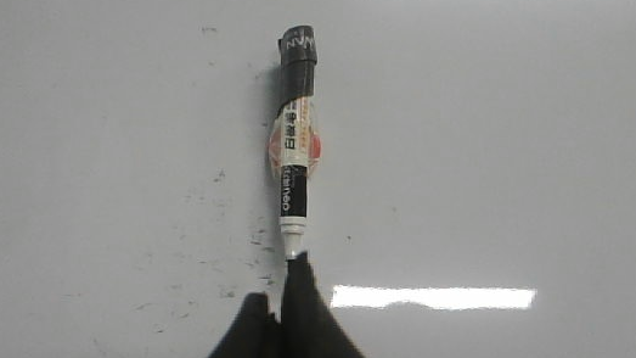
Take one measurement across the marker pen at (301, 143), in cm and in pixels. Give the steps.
Actual size ~ 2.8 cm
Opposite edges: (270, 143), (319, 143)
Size in the image = 319 - 270 = 49 px
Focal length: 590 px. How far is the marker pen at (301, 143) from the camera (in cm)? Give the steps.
Depth = focal length * actual size / size in the image = 590 * 2.8 / 49 = 33.7 cm
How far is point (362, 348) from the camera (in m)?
0.326
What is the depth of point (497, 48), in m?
0.360
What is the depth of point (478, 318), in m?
0.327
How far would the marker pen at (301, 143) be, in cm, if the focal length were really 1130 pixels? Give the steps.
Depth = focal length * actual size / size in the image = 1130 * 2.8 / 49 = 64.6 cm
